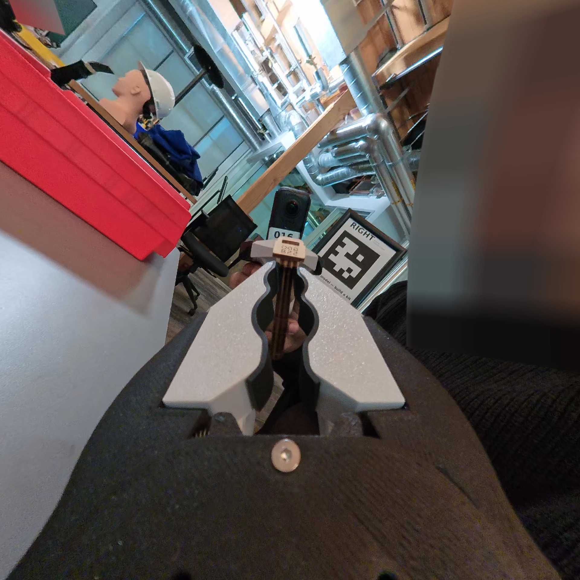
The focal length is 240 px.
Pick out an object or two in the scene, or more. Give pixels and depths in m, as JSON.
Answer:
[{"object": "red bin", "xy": [78, 157], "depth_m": 0.286}, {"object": "framed marker sign", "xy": [351, 257], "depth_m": 0.831}]

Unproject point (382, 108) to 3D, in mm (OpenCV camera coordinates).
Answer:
(934, -1836, 2464)

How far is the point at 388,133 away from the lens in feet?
7.421

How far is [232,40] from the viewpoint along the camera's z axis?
3541 mm

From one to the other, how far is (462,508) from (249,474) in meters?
0.039

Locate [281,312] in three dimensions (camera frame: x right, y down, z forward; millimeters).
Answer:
(-5, 13, 141)

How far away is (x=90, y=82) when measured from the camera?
466.8 centimetres

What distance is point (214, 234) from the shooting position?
8.108 feet

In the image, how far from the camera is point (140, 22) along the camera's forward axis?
4668 mm

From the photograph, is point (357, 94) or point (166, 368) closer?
point (166, 368)

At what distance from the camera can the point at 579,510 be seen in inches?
5.70

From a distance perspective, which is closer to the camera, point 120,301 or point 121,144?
point 120,301

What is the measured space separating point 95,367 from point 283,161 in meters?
3.001

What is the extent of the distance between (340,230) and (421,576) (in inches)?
34.03

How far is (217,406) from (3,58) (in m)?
0.407

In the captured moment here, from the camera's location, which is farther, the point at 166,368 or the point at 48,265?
the point at 48,265

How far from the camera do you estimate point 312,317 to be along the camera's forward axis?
97 millimetres

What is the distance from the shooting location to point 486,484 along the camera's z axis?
50mm
